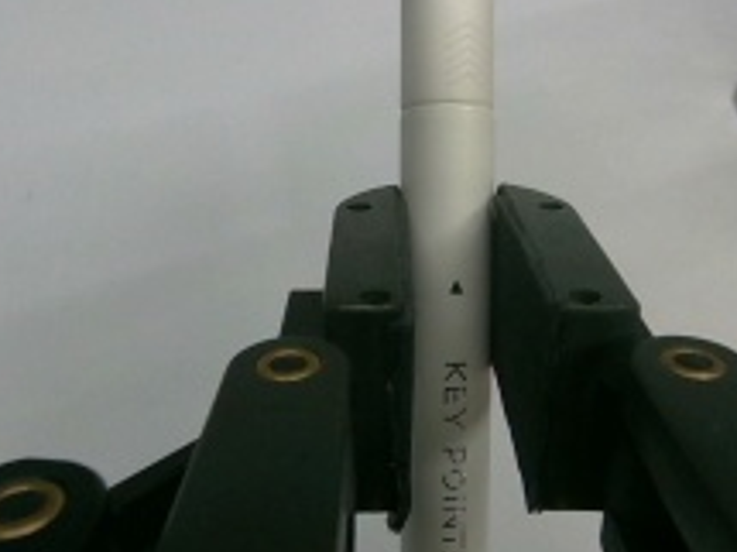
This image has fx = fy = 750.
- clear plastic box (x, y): not in the image
- slim white pen (x, y): (447, 183)
- distant one of pixel (313, 8), pixel (217, 433): pixel (313, 8)
